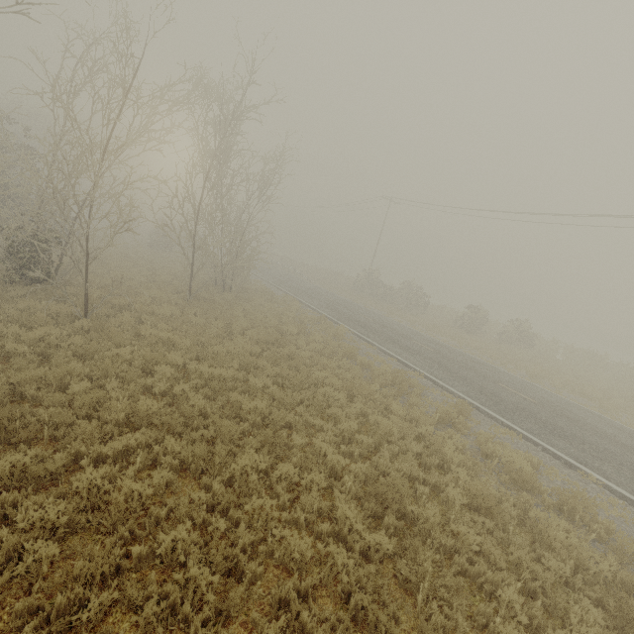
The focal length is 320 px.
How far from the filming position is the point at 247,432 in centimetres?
778

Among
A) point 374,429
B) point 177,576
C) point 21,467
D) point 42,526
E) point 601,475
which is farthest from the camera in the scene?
point 601,475

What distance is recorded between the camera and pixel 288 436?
8180 mm

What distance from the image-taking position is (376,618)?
177 inches

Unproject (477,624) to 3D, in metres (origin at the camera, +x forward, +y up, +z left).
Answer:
(4.61, -4.48, -2.34)

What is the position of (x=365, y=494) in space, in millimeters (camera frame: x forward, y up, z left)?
(6324, -3547, -959)

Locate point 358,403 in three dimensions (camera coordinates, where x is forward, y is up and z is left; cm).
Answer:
(980, -268, -127)

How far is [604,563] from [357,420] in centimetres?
542

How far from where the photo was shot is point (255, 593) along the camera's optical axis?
432 cm

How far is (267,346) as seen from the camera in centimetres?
1344

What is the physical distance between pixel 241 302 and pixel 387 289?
2117 cm

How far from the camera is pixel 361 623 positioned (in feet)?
14.4

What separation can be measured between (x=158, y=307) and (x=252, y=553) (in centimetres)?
1312

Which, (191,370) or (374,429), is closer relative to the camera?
(374,429)

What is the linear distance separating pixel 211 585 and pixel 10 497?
329 centimetres

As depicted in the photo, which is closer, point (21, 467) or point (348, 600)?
point (348, 600)

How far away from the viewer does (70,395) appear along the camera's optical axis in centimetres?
739

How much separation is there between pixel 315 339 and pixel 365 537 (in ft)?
33.5

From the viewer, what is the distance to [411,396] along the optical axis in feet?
37.8

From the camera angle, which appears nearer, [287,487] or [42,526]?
[42,526]

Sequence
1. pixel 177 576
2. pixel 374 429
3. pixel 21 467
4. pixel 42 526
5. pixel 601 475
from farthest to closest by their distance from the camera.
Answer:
pixel 601 475
pixel 374 429
pixel 21 467
pixel 42 526
pixel 177 576

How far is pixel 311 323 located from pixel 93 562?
1596 centimetres
